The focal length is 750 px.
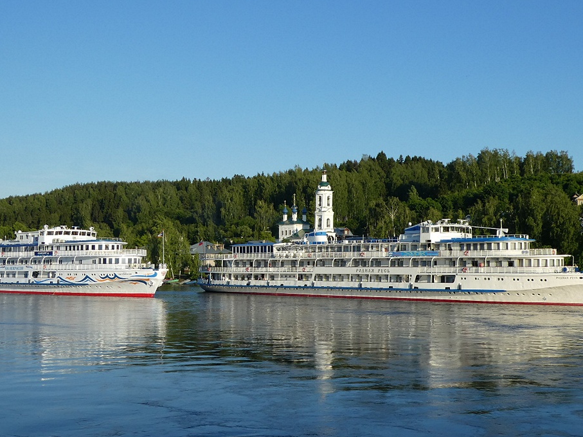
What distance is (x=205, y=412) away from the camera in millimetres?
27961

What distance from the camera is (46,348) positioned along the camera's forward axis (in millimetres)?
46516

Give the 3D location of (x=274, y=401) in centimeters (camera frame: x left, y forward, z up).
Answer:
(69, 2985, -725)

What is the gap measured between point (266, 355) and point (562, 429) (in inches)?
842

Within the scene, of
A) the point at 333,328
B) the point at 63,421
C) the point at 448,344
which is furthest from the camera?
the point at 333,328

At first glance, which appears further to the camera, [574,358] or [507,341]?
[507,341]

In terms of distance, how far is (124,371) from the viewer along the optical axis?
123 ft

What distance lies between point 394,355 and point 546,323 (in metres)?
24.5

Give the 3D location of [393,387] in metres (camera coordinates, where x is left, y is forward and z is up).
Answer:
(-4.41, 32.72, -7.34)

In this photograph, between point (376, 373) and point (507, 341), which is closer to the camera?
point (376, 373)

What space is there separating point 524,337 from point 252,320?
2595 cm

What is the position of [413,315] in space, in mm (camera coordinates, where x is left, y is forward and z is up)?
(-11720, 72152, -9361)

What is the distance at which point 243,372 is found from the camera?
121ft

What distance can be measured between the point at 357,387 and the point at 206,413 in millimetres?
7647

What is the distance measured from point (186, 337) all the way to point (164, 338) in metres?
1.65

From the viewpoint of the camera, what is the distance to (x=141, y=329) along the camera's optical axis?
5843cm

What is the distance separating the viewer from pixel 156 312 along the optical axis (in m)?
76.4

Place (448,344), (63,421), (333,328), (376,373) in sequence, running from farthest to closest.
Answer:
(333,328) → (448,344) → (376,373) → (63,421)

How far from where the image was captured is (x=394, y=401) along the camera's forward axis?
97.3ft

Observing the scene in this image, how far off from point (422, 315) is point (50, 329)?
34.1 meters

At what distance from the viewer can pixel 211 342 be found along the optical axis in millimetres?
50461

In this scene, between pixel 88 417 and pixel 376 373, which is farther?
pixel 376 373

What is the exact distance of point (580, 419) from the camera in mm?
26544
